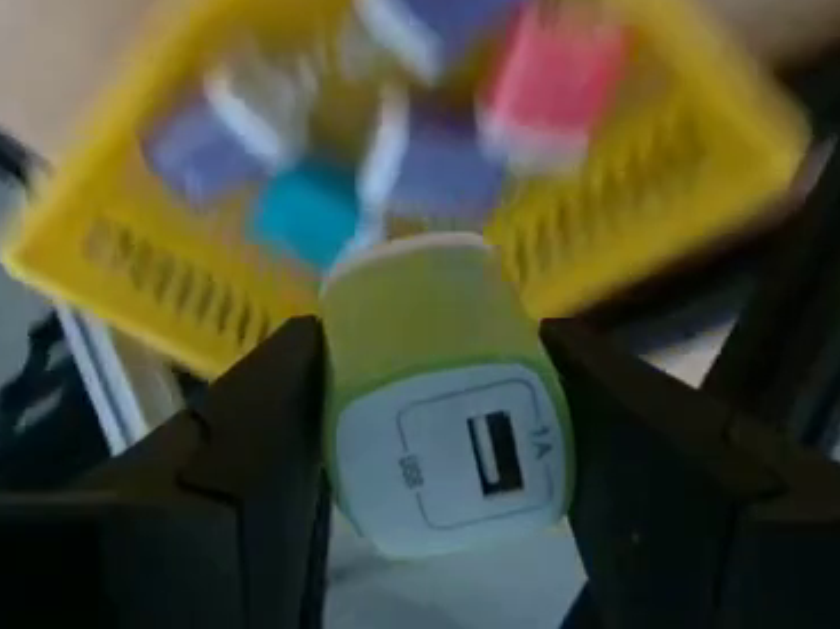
nearest pick (the yellow bin, the green charger) = the green charger
the green charger aperture needed = 26 millimeters
the green charger max extent = 41 millimeters
